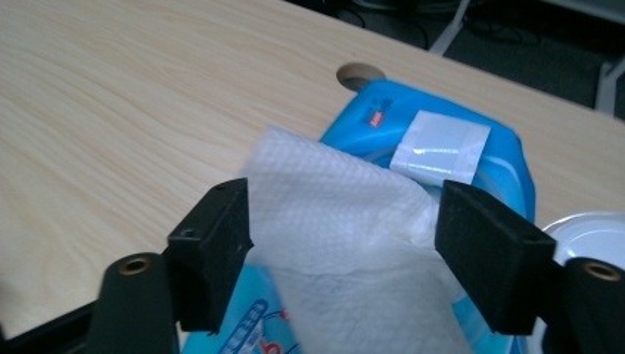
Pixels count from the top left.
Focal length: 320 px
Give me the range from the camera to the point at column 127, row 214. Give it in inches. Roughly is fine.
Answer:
It's 8 in away.
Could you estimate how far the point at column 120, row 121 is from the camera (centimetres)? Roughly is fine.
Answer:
It's about 26 cm away.
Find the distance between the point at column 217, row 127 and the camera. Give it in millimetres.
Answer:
Roughly 259 mm.
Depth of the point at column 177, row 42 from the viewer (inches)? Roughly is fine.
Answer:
That's 13 in.
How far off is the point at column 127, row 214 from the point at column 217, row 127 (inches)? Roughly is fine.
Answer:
Looks like 4 in.
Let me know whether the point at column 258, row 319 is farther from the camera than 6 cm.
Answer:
Yes.
